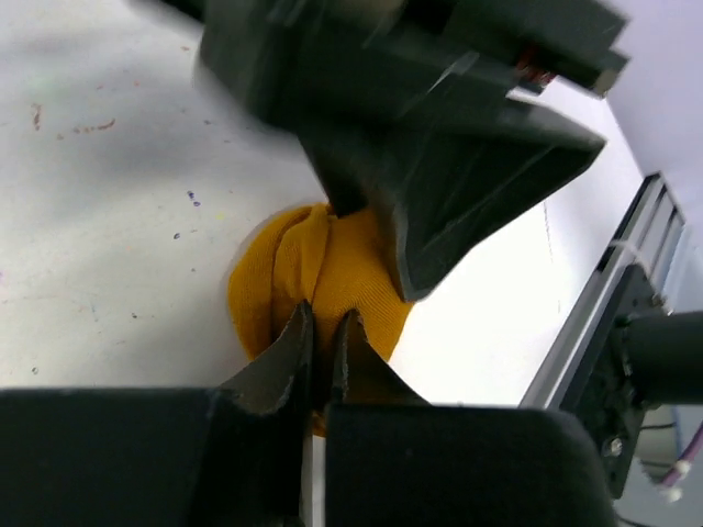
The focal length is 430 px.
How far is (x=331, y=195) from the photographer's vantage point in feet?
0.499

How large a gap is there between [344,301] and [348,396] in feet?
0.222

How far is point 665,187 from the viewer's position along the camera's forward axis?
0.498m

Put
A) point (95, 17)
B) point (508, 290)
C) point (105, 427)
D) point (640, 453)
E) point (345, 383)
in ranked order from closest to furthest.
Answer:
1. point (105, 427)
2. point (345, 383)
3. point (95, 17)
4. point (508, 290)
5. point (640, 453)

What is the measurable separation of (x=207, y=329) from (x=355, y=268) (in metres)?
0.056

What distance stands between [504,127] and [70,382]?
133 millimetres

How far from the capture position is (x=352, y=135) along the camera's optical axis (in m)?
0.074

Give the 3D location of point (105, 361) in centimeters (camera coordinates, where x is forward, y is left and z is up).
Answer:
(12.9, 7.4, -2.9)

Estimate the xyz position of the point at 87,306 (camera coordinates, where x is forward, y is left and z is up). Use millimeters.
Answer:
(130, 80, -12)

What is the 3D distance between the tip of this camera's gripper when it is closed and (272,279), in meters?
0.024

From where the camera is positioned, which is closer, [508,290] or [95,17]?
[95,17]

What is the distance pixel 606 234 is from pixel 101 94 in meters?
0.387

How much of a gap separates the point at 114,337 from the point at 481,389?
17.8 cm

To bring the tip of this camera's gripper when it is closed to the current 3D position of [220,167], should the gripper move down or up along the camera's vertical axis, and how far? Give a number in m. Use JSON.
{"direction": "up", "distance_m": 0.056}

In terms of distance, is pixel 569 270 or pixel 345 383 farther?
pixel 569 270

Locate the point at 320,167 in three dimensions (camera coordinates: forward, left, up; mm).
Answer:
(143, 10, 33)

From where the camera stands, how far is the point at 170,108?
0.526ft

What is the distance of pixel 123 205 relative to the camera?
143 mm

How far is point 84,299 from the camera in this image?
0.130m

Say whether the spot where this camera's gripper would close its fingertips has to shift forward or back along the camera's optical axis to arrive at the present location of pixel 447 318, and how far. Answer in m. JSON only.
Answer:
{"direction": "forward", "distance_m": 0.076}

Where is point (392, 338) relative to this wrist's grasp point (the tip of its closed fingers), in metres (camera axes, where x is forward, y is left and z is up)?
(0.007, -0.021, -0.009)

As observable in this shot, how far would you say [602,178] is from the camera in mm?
398

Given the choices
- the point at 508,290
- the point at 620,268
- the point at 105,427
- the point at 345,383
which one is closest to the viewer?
the point at 105,427

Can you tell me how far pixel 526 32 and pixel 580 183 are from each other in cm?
33.2

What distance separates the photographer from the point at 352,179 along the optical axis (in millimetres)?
146

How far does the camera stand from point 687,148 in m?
0.466

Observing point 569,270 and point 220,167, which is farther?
point 569,270
